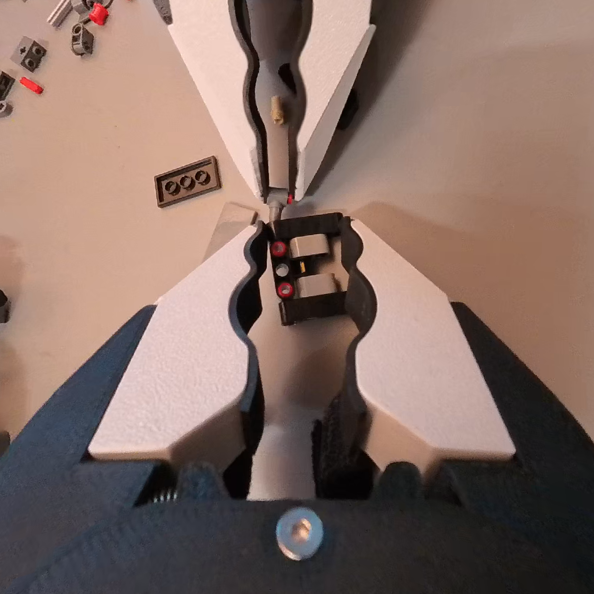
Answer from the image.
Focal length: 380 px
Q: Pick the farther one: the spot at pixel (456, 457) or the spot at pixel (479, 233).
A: The spot at pixel (479, 233)
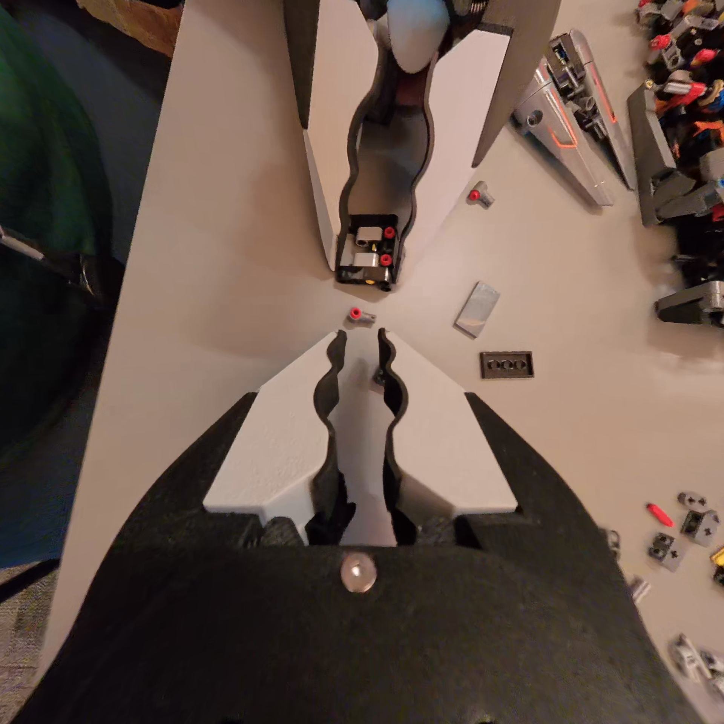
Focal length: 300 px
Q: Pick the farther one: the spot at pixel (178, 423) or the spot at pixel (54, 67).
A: The spot at pixel (54, 67)
